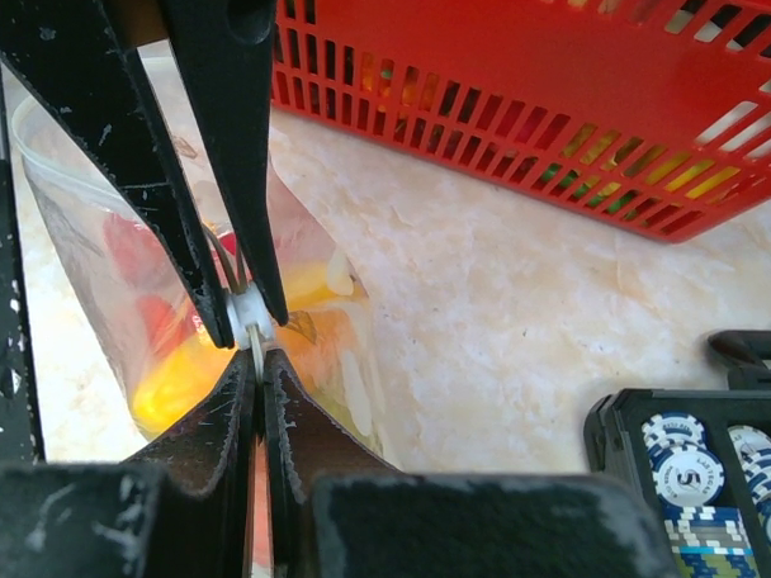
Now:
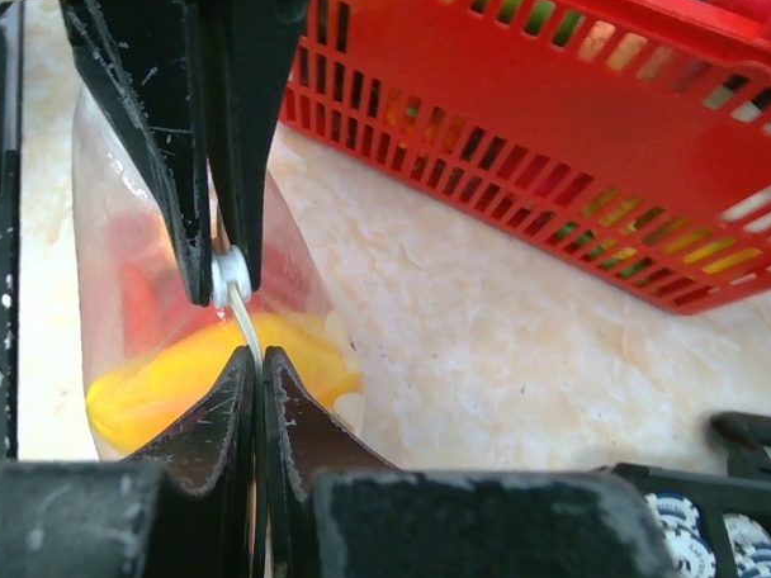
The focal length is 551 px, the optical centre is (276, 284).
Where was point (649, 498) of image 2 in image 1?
[656, 421]
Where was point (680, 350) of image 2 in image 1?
[674, 277]
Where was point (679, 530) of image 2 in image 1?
[685, 445]
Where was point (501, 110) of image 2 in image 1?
[472, 62]
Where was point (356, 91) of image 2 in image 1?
[330, 61]
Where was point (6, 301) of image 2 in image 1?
[15, 305]
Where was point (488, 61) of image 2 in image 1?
[454, 14]
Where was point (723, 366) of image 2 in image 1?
[717, 288]
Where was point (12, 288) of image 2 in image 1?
[18, 292]
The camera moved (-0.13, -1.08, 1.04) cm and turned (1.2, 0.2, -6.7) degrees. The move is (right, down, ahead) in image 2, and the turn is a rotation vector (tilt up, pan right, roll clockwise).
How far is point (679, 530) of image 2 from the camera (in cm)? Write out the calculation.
In image 1: (685, 445)
Lens distortion: small
Without the rotation = (685, 445) rotated by (-1.2, -0.2, 6.7) degrees = (663, 504)
Shift in y = 504 - 530 = -26 px
Pixels from centre = 504 - 284 = 220 px
Depth = (focal length × move down - pixels from centre × move ahead) / shift = (551 × (-1.08) - 220 × 1.04) / (-26) = (-595.08 - 228.8) / (-26) = -823.88 / (-26) = 31.7 cm
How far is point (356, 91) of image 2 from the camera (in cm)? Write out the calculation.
In image 1: (330, 61)
Lens distortion: small
Without the rotation = (330, 61) rotated by (-1.2, -0.2, 6.7) degrees = (352, 82)
Shift in y = 82 - 91 = -9 px, too small to triangulate
Depth ≈ 40.9 cm
